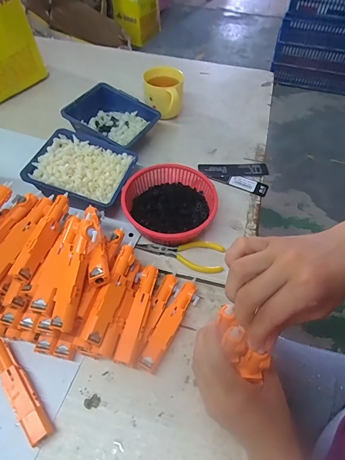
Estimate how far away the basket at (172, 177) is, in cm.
45.4
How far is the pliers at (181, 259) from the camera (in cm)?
42.6
